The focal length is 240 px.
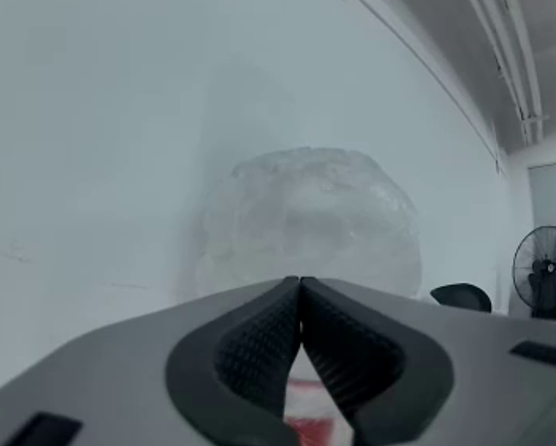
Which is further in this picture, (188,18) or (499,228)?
(499,228)

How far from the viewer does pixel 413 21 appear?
0.86m

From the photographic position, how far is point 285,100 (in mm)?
444

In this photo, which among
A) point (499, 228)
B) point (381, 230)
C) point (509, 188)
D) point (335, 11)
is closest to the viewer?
point (381, 230)

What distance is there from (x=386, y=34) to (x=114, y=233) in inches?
42.37

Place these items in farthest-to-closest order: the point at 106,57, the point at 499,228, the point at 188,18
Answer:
the point at 499,228, the point at 188,18, the point at 106,57

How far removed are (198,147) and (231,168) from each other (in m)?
0.07

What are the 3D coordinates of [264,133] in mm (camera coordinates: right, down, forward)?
(-27, -166, 423)

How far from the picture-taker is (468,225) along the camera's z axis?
110.5 cm

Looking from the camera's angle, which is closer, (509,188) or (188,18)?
(188,18)

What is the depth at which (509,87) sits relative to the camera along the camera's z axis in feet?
4.60

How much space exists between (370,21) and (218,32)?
2.162 feet

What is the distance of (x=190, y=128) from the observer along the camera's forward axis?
351 millimetres

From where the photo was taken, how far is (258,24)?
39.8 cm

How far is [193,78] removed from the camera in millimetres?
344

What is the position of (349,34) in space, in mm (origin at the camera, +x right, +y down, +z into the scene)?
(221, -575, 562)

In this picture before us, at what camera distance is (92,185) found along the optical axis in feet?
0.94

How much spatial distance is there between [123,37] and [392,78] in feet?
2.71

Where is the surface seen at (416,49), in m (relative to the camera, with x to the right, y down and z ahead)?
(0.665, -0.796, 0.822)

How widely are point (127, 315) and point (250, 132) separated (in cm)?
35.4

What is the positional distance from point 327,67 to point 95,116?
52.4 centimetres

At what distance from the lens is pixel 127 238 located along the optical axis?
0.32 meters

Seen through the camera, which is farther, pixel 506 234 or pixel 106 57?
pixel 506 234
